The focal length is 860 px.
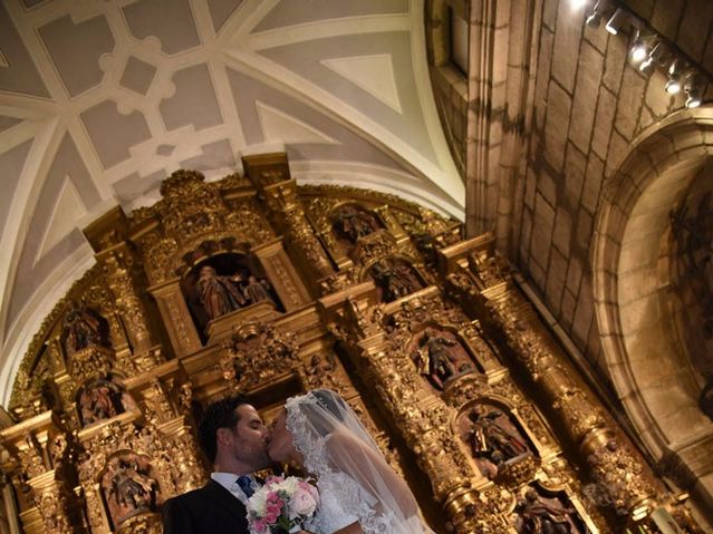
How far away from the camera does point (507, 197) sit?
927cm

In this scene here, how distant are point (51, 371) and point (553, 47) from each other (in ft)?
22.2

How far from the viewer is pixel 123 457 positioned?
8.87 meters

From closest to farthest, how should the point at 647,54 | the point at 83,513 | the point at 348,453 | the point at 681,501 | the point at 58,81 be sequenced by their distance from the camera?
the point at 348,453, the point at 647,54, the point at 681,501, the point at 83,513, the point at 58,81

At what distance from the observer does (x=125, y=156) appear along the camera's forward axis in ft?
37.3

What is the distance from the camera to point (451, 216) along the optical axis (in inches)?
432

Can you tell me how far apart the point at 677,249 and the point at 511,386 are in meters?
2.26

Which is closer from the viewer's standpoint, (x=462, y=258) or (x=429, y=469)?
(x=429, y=469)

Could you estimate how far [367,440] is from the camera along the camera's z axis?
177 inches

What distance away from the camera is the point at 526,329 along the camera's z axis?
29.2 ft

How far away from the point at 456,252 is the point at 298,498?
598cm

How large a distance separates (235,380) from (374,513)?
17.8 feet

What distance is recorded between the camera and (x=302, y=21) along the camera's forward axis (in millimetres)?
10752

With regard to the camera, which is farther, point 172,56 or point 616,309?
point 172,56

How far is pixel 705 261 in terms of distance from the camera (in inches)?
287

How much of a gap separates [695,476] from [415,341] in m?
3.24

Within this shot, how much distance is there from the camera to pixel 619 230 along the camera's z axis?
294 inches

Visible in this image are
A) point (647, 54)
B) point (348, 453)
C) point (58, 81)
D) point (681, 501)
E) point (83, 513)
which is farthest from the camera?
point (58, 81)

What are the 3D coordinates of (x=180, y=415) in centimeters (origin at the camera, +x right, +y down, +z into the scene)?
(-183, 154, 892)

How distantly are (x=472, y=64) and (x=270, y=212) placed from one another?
3.99 metres

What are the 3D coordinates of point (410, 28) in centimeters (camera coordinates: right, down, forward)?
(67, -297, 1070)

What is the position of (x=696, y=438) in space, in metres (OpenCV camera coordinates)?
(2.90, 1.47, 7.34)

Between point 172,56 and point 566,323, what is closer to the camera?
point 566,323
